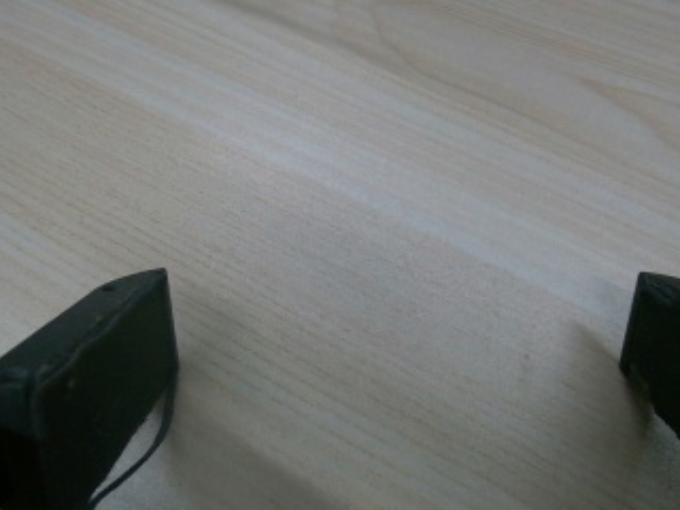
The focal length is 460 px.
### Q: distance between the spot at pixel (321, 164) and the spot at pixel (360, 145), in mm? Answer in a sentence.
In the real scene, the spot at pixel (321, 164) and the spot at pixel (360, 145) are separated by 12 mm, point to point.

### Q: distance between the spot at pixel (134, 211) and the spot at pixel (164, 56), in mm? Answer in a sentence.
In the real scene, the spot at pixel (134, 211) and the spot at pixel (164, 56) are separated by 56 mm, point to point.

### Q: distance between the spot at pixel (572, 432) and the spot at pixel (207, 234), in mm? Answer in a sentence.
In the real scene, the spot at pixel (572, 432) and the spot at pixel (207, 234) are separated by 91 mm, point to point.

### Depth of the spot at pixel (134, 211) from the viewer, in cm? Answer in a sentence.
The z-distance from the camera to the spot at pixel (134, 211) is 11.7 cm.

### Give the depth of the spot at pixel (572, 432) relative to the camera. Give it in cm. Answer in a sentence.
The estimated depth of the spot at pixel (572, 432) from the camera is 9.0 cm.

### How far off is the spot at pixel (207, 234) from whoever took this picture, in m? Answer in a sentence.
The estimated depth of the spot at pixel (207, 234) from the camera is 0.113 m.

